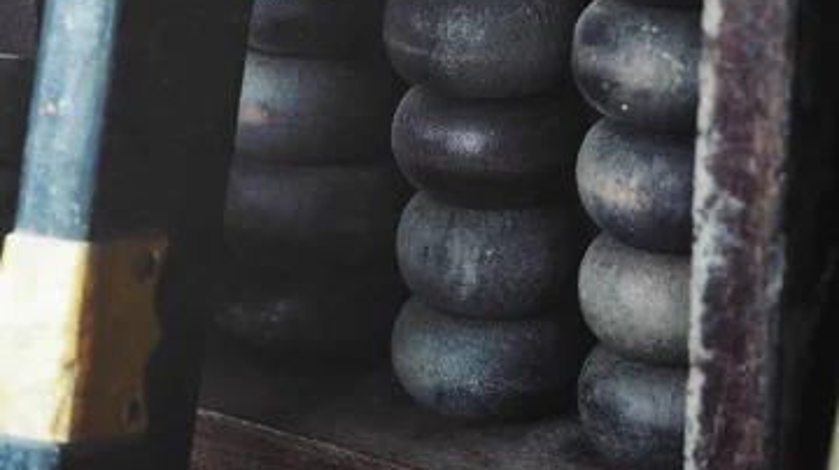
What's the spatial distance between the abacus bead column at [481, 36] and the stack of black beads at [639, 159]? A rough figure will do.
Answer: 3 centimetres
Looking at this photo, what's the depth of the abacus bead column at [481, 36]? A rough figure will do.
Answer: 38 centimetres
